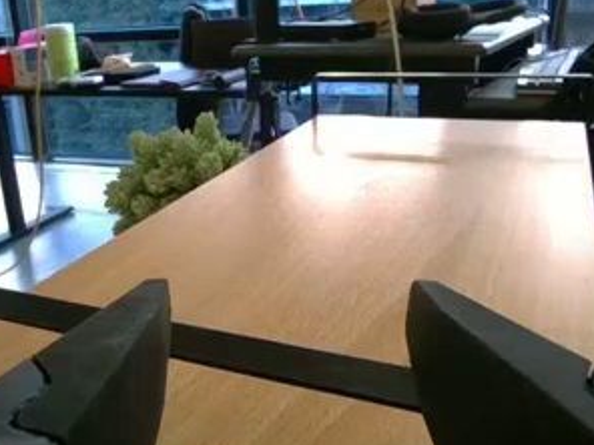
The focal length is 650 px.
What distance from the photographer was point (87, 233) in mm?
2959

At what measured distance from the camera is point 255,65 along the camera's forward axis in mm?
1186

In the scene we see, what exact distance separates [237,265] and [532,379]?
0.199 m

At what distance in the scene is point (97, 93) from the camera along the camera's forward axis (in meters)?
2.127

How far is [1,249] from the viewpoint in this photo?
2816 mm

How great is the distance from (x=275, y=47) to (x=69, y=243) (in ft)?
6.545

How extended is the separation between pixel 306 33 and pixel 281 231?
96.7 cm

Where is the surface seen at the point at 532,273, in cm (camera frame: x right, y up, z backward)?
(8.7, -1.9, -25.1)

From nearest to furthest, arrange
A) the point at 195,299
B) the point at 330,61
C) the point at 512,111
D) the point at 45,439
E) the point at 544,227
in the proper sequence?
the point at 45,439 < the point at 195,299 < the point at 544,227 < the point at 512,111 < the point at 330,61

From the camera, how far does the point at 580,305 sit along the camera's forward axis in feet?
0.736

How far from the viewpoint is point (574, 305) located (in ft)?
0.738

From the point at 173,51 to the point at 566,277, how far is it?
3.528m

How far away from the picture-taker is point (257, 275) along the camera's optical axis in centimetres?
25.9

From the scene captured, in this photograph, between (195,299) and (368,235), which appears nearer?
(195,299)

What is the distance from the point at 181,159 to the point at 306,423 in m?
0.359

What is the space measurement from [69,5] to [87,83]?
1779 millimetres

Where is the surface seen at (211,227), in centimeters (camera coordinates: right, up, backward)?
(-4.1, -0.2, -30.6)

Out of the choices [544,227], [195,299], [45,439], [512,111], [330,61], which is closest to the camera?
[45,439]

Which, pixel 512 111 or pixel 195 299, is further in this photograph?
pixel 512 111

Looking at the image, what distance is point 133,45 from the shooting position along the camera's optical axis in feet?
11.810

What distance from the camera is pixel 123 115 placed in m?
3.445

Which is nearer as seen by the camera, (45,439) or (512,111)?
(45,439)

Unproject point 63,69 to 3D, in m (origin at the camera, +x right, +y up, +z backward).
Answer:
(-0.880, 0.576, -2.343)
